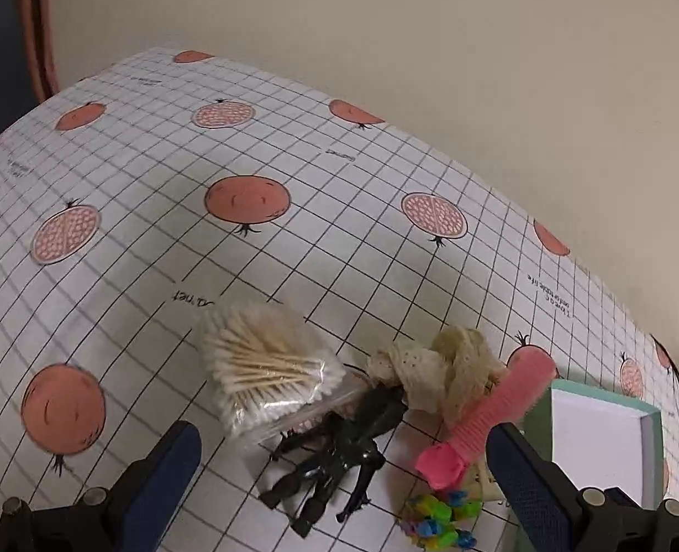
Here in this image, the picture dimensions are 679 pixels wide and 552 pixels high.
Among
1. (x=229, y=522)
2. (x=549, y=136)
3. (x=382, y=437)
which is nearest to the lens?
(x=229, y=522)

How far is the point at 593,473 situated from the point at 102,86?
0.753 metres

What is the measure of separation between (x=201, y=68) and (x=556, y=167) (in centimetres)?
50.7

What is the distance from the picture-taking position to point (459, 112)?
1.280ft

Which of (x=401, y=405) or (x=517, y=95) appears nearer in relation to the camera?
(x=401, y=405)

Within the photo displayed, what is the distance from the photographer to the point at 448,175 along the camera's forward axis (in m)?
0.370

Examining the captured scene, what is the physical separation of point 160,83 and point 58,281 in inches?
12.55

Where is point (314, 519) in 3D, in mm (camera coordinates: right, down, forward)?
(-13, 124, 142)

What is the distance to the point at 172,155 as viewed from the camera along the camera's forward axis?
288 mm

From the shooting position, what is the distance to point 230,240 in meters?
0.248

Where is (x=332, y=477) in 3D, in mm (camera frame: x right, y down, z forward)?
(-4, 105, 157)

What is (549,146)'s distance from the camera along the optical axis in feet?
1.171

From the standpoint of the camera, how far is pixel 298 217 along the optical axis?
27.6 cm

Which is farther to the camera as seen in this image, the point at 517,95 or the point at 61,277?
the point at 517,95

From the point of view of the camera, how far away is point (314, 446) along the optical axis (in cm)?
17.2

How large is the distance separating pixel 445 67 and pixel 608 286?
37.3cm

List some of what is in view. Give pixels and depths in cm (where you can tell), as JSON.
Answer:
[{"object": "teal box", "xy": [650, 446]}, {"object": "pink hair roller", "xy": [482, 418], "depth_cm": 17.1}]

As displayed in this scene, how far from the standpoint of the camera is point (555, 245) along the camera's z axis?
0.364 meters
